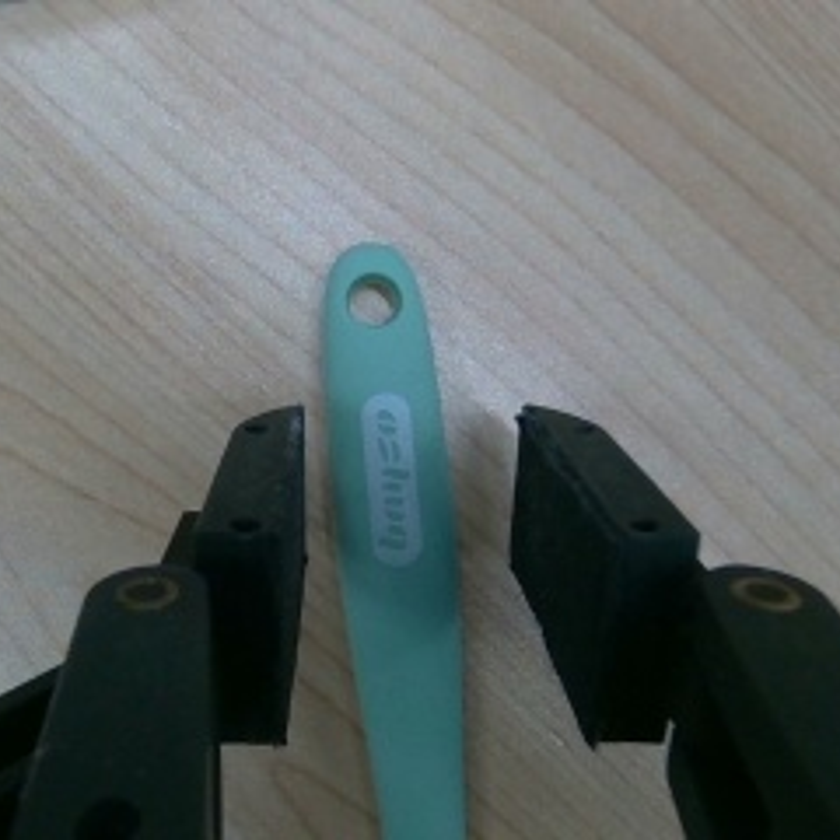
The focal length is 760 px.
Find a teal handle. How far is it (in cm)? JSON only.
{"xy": [393, 509], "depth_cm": 11.1}
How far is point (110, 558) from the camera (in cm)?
11.6
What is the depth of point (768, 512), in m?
0.119
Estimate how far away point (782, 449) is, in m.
0.119
